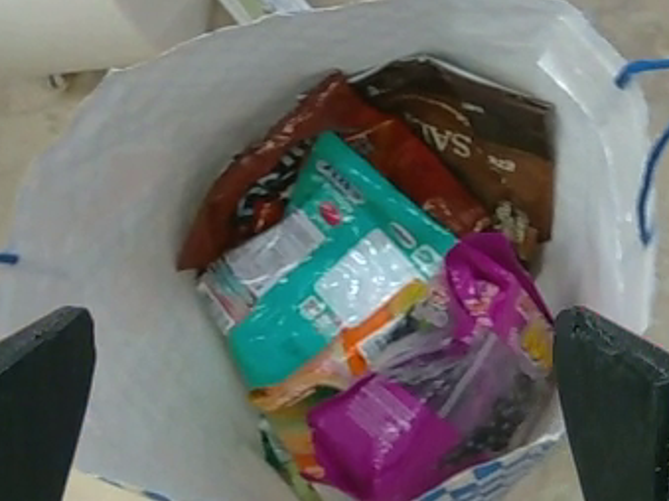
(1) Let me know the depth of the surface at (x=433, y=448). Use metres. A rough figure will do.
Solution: 0.38
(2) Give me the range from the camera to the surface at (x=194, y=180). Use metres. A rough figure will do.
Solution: 0.49
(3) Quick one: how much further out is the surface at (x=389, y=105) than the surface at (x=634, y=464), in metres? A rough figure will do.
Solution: 0.39
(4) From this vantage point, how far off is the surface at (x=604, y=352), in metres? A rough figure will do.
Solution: 0.13
